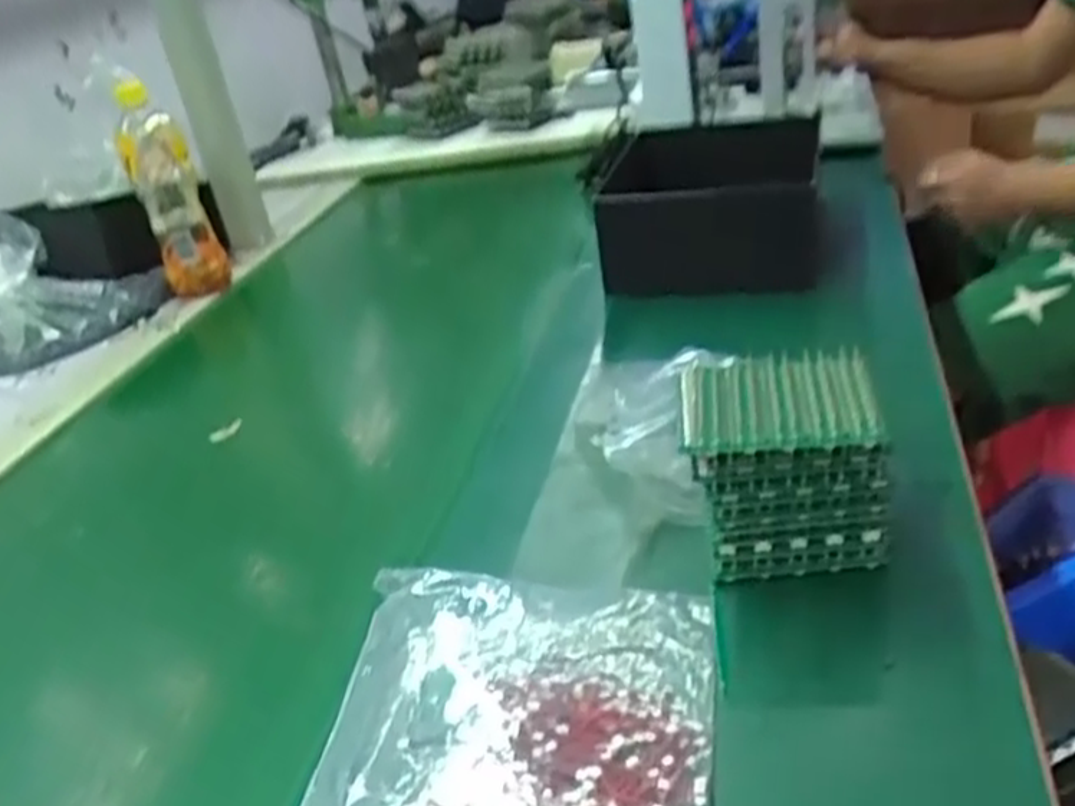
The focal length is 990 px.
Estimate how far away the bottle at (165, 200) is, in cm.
103.2
